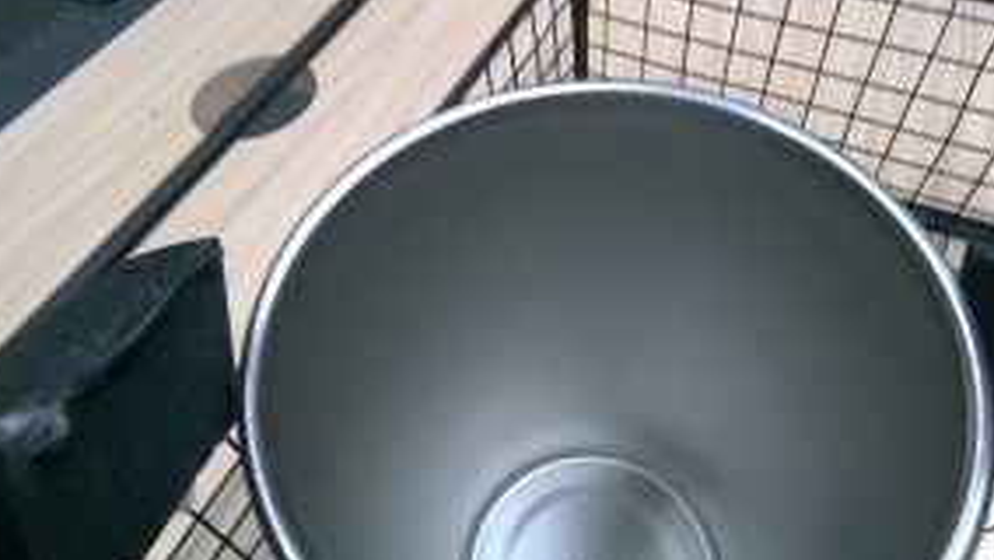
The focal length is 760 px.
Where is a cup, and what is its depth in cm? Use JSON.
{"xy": [614, 376], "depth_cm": 15.8}
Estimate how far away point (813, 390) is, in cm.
11.8
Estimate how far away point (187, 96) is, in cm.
30.5
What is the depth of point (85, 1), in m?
1.531
